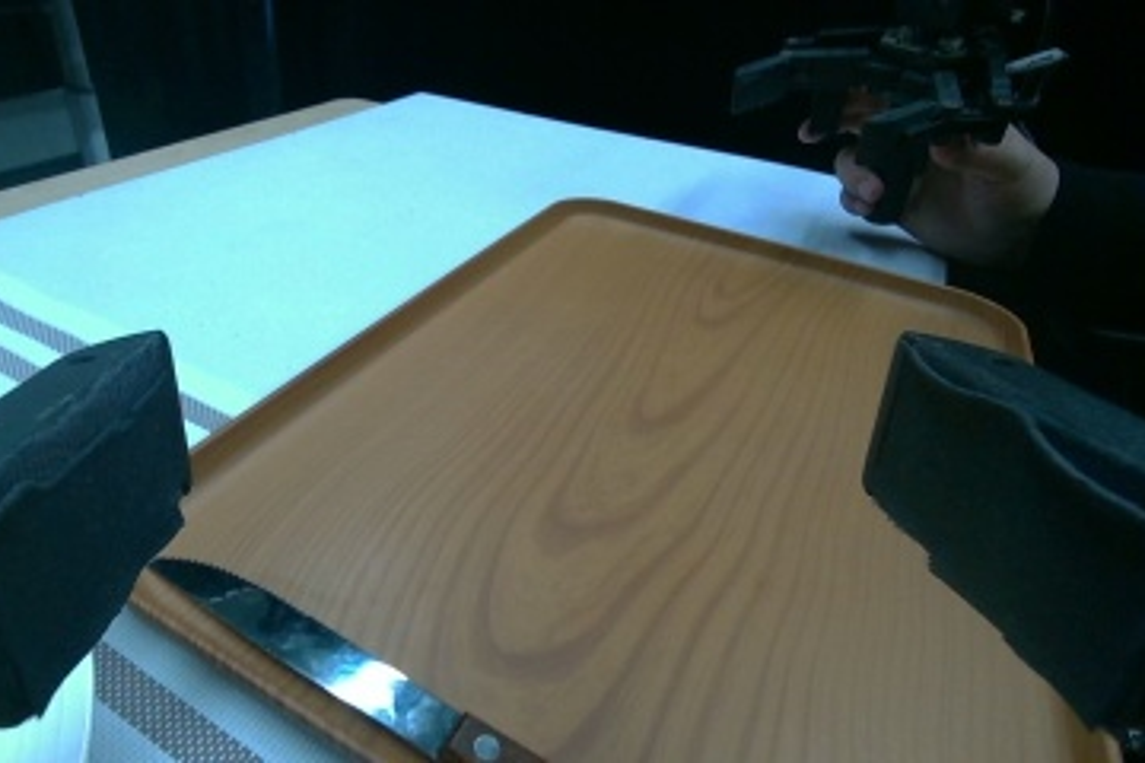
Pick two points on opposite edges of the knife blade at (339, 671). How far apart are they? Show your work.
Physical size ≈ 1.2 cm
Endpoints: (328, 690), (354, 647)
Size in the image = √((354 − 328)² + (690 − 647)²) = 50 px
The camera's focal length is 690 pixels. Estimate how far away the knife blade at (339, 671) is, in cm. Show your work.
Distance = focal length × physical size / size in the image = 690 × 1.2 / 50 = 16.6 cm
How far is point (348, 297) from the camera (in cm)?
36.3
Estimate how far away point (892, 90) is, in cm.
38.4
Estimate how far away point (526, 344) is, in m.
0.33
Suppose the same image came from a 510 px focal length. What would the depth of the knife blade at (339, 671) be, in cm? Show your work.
Distance = focal length × physical size / size in the image = 510 × 1.2 / 50 = 12.2 cm
